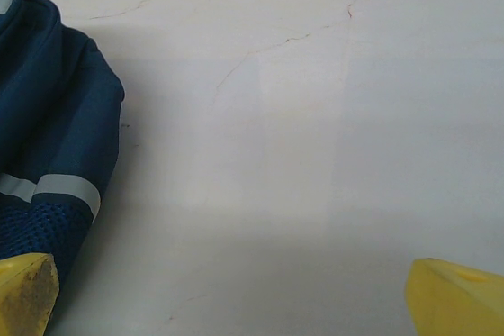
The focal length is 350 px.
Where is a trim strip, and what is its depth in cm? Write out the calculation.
Location: (75, 186)
Edge pixels: (0, 175), (100, 201)
Apparent span = √((100 − 0)² + (201 − 175)²) = 103 px
Real span ≈ 5.3 cm
Depth = focal length × real span / apparent span = 350 × 5.3 / 103 = 18.0 cm
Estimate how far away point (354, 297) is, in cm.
15.9
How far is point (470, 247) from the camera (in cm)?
16.7
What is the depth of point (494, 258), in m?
0.162
